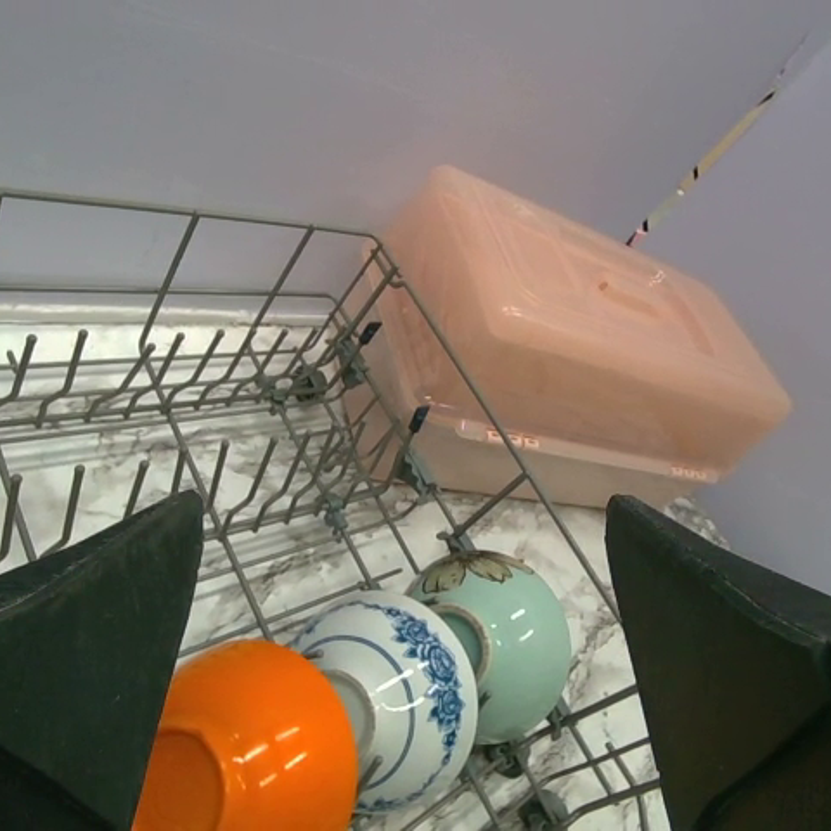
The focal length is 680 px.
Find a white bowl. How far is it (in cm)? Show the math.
Pixel: (399, 667)
Edge pixels: (357, 594), (434, 791)
Size in pixels = sqrt((434 - 357)**2 + (791 - 594)**2) = 212 px
Physical size ~ 10.7 cm
Distance = focal length * physical size / size in pixels = 680 * 10.7 / 212 = 34.3 cm
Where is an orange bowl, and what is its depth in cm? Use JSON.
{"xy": [251, 752], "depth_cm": 27.8}
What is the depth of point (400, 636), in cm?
35.1
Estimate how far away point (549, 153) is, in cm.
65.1
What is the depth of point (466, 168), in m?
0.60
